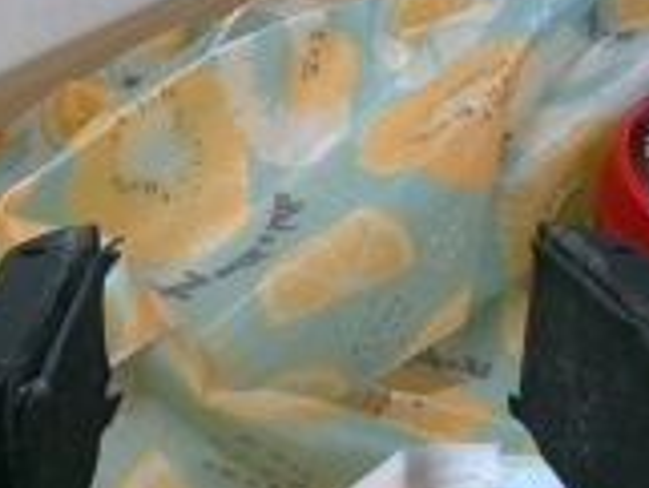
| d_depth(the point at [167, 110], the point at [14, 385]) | 13.6 cm. |
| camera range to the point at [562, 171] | 21.4 cm. |
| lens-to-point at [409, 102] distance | 21.2 cm. |
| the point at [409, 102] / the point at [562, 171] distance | 4.0 cm. |
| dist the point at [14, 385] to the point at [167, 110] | 14.3 cm. |
